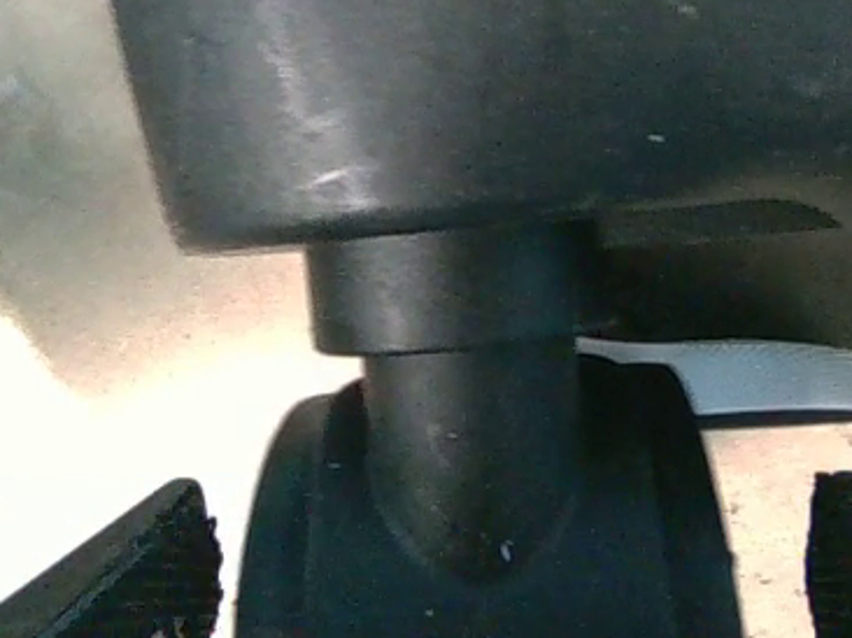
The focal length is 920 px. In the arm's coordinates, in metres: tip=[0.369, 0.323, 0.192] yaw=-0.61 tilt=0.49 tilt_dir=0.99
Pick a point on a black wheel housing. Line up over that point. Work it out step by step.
Black wheel housing: at (639, 8)
Spot straight below the gripper: (512, 522)
Error right in the picture ≈ 0.009 m
Error up in the picture ≈ 0.044 m
Picture right, in the arm's axes = (cos(yaw), sin(yaw)) = (cos(-0.61), sin(-0.61)) = (0.820, -0.573)
Picture up, in the arm's axes = (-sin(yaw), cos(yaw)) = (0.573, 0.820)
Move = error right × picture right + error up × picture up = 0.009 × (0.820, -0.573) + 0.044 × (0.573, 0.820) = (0.033, 0.031) m
New position = tip + move = (0.369, 0.323) + (0.033, 0.031) = (0.402, 0.354) m
Distance to move = √(0.033² + 0.031²) = 0.045 m
Lined up already (within 0.02 m)? 0.045 ≥ 0.02, so no
